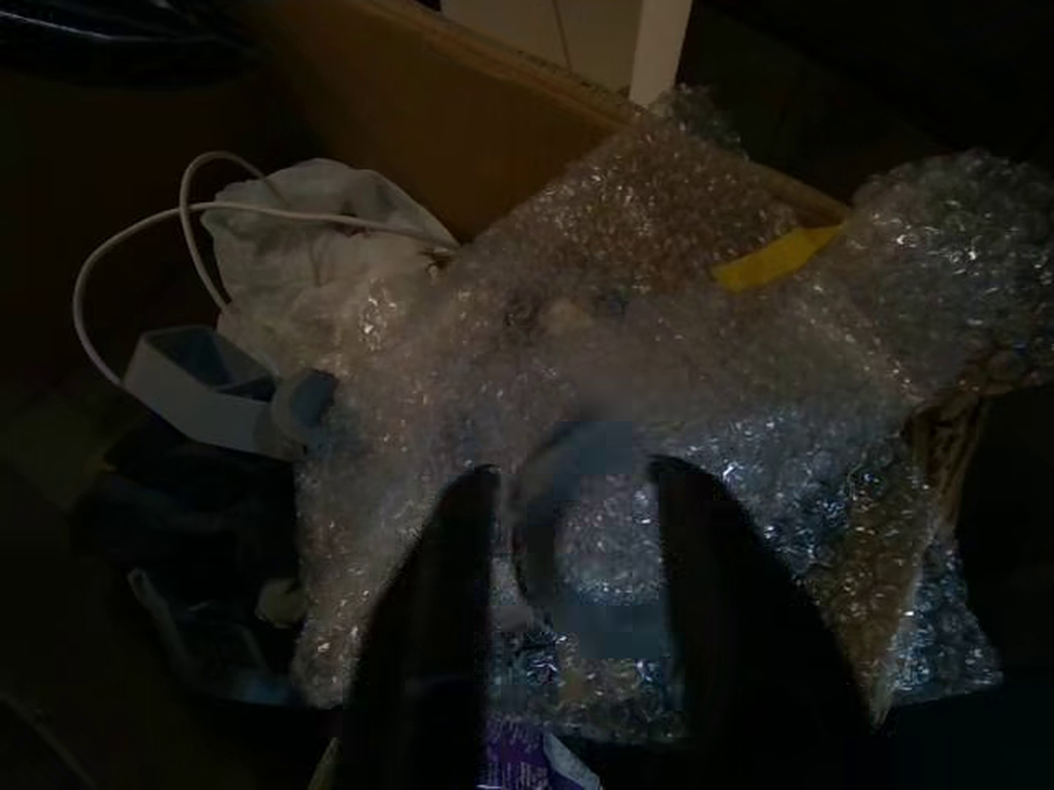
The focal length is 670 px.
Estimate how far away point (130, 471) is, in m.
0.288
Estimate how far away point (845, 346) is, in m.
0.205
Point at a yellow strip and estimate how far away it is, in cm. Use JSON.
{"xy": [774, 254], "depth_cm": 22.9}
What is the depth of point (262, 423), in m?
0.267
